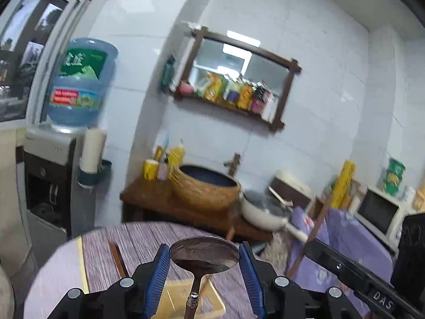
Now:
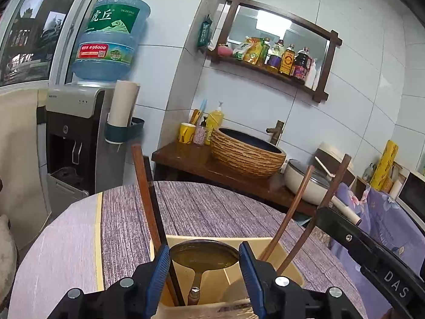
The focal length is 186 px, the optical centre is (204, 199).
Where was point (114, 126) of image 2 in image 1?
[86, 172]
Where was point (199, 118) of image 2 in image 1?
[161, 154]
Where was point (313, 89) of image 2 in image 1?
[270, 121]
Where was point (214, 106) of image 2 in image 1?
[176, 143]
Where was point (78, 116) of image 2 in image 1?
[54, 162]
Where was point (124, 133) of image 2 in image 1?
[94, 177]
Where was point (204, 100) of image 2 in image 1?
[167, 137]
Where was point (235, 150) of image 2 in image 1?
[193, 189]
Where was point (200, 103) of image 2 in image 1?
[163, 139]
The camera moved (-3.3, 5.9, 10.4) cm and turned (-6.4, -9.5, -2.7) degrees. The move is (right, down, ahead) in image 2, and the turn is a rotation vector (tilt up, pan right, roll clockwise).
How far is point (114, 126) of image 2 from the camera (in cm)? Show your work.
Match in image 1: (86, 172)
Lens distortion: too large to triangulate
Depth ≈ 56.8 cm
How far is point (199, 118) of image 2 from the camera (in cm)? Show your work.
Match in image 1: (161, 154)
Lens distortion: too large to triangulate
Depth ≈ 103.6 cm
